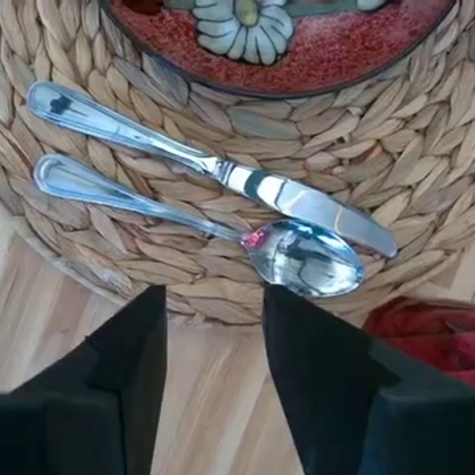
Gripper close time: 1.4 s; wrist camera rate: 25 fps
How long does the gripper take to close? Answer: The gripper takes 1.4 s to close.
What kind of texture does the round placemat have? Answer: It has a chunky, braided weave.
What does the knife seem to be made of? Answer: Shiny metal
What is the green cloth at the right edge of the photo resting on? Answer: The cloth is red, not green; it's on the light wooden surface.
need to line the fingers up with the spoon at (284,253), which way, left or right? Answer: Right
